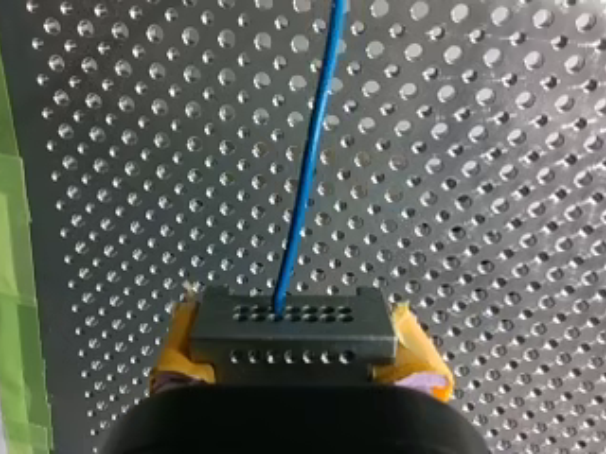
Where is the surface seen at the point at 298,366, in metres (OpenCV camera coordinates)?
(-0.001, 0.028, 0.115)

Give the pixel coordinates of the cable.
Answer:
[311,159]

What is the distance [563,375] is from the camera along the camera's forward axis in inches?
14.78

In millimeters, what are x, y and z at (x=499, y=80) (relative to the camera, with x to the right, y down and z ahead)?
(102, -76, 304)

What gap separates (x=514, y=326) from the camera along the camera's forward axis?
0.36 m

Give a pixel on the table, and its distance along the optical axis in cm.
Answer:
[495, 190], 32.9 cm

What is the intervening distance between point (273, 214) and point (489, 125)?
13.3 cm

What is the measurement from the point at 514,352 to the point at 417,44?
0.20m

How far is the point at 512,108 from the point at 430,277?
0.11 meters

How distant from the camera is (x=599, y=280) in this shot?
345 mm

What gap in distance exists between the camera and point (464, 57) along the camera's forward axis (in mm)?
301

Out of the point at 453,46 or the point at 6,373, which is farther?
the point at 6,373

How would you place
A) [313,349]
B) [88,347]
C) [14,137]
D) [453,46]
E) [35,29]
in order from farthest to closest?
[88,347] > [14,137] > [35,29] > [453,46] > [313,349]

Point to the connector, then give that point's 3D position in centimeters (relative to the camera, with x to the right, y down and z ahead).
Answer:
(294,322), at (-0.2, 2.0, 11.8)

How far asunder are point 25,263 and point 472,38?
317 millimetres

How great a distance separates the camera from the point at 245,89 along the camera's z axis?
32.1cm

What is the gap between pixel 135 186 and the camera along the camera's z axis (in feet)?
1.16

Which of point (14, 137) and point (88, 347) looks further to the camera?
point (88, 347)

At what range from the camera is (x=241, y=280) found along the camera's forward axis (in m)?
0.38

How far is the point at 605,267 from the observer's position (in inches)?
13.42
